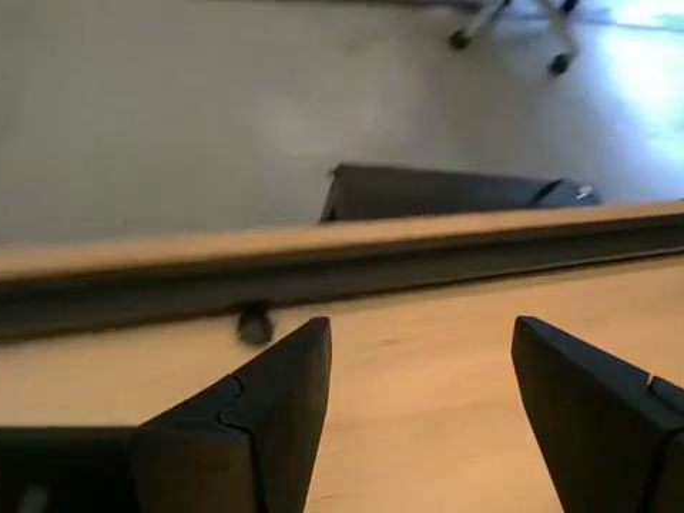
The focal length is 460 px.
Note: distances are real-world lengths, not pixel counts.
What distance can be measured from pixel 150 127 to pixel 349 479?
1187mm

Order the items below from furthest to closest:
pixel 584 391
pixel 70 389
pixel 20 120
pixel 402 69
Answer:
pixel 402 69 → pixel 20 120 → pixel 70 389 → pixel 584 391

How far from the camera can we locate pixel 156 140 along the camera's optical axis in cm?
117.5

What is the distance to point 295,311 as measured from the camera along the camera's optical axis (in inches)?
8.10

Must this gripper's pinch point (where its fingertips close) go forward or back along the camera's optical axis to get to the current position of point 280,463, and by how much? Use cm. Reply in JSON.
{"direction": "back", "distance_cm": 2.8}

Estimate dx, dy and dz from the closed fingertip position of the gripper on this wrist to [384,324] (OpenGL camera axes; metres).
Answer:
(0.003, -0.011, -0.102)

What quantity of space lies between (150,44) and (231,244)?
1.34 meters

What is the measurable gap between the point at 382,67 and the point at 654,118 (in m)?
1.11

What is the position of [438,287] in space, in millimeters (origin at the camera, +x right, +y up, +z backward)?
(48, -15, -225)

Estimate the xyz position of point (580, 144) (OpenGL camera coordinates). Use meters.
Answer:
(0.824, 0.386, -1.540)

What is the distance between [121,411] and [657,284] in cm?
28.2

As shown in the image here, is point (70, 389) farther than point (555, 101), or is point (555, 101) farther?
point (555, 101)

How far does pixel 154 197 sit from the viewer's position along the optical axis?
1.11 metres

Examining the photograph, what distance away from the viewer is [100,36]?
4.193 feet

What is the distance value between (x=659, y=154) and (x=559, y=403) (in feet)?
6.40

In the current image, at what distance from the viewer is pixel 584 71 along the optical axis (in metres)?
1.73

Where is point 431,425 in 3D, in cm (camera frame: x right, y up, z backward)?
(3.9, -7.3, -19.6)

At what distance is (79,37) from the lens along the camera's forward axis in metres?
1.26

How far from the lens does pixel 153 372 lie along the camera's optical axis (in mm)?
181

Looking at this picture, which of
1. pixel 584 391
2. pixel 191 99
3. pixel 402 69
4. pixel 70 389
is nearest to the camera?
pixel 584 391

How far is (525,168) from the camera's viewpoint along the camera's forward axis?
4.673 ft

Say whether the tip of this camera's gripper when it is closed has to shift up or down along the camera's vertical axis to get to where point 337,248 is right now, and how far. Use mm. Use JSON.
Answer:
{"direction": "up", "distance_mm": 24}

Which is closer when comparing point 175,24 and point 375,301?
point 375,301

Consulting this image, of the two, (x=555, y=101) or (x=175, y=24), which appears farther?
(x=555, y=101)

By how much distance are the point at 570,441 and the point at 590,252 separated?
18.8 centimetres

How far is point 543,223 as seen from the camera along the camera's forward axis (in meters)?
0.24

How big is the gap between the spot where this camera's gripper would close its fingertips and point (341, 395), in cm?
9.4
